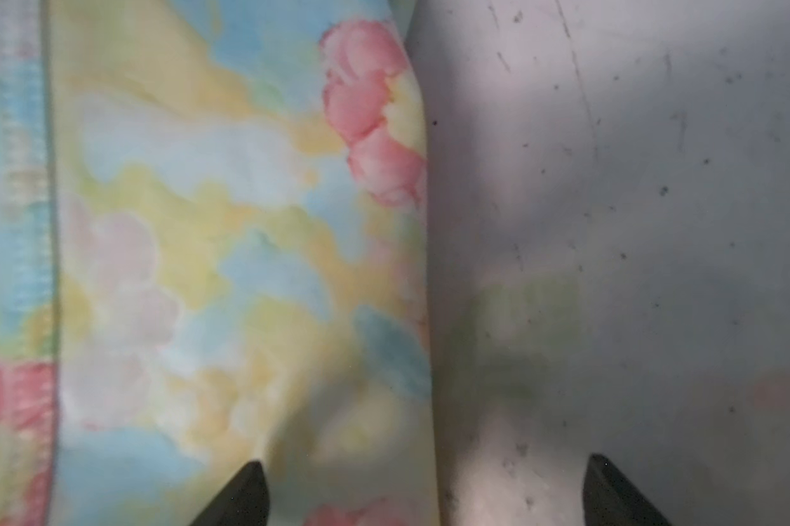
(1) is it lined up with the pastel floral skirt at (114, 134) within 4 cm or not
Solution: No.
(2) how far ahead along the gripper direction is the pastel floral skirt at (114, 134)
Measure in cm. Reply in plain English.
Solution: 2.4 cm ahead.
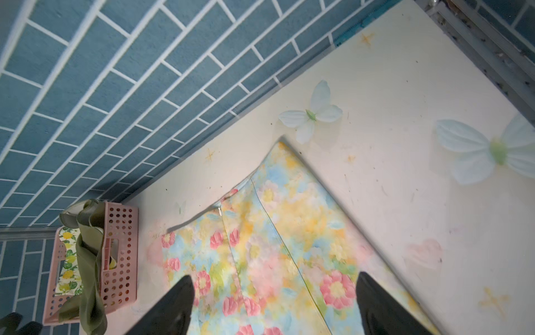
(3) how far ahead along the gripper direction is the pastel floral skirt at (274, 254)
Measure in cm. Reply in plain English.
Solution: 17.5 cm ahead.
